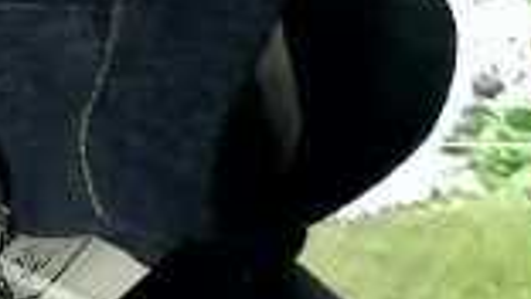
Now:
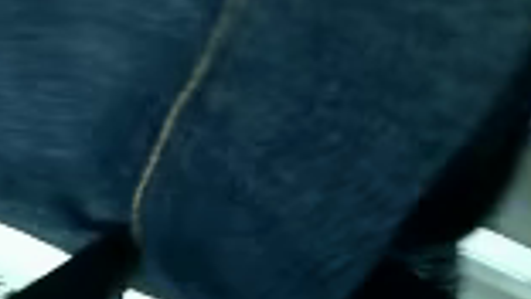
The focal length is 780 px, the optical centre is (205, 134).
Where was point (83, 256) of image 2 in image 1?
on the gripper
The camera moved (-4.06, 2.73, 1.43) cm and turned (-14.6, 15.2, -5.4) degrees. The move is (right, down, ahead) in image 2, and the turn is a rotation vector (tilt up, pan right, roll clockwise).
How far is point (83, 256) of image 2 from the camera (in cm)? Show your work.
Same point in image 1: it moves with the camera, so can't triangulate
Estimated depth ≈ 16.9 cm
